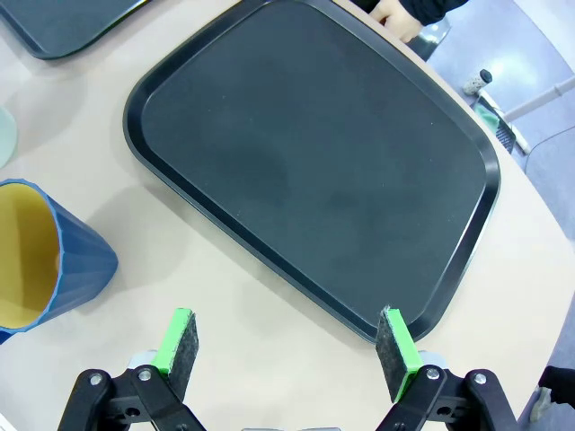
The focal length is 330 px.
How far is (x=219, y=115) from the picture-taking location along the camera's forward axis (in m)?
0.272

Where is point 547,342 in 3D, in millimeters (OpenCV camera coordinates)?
(372, 172, 334)

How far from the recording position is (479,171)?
328mm

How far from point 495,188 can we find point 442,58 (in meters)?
1.559

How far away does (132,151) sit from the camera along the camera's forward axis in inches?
9.43

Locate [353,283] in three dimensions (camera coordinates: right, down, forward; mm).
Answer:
(57, 53, 276)

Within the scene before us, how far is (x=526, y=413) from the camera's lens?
131.0 centimetres

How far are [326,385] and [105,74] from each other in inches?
14.14

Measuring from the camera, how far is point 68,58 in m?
0.250

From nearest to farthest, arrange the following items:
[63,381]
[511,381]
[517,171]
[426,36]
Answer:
[63,381] → [511,381] → [517,171] → [426,36]

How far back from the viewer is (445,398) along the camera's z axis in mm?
81

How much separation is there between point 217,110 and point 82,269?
0.588 ft

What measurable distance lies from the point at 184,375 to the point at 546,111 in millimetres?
2589

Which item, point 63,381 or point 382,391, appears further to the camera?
point 382,391

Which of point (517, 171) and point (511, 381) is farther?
point (517, 171)

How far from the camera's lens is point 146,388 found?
79mm

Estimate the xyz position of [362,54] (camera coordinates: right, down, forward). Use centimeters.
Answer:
(8.1, -18.3, 31.4)

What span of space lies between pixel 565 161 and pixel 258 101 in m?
2.450

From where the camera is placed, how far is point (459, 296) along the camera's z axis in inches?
11.99

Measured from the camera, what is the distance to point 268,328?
260 millimetres

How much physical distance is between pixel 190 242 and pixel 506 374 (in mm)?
398

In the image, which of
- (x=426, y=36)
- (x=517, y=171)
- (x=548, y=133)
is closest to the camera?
(x=517, y=171)
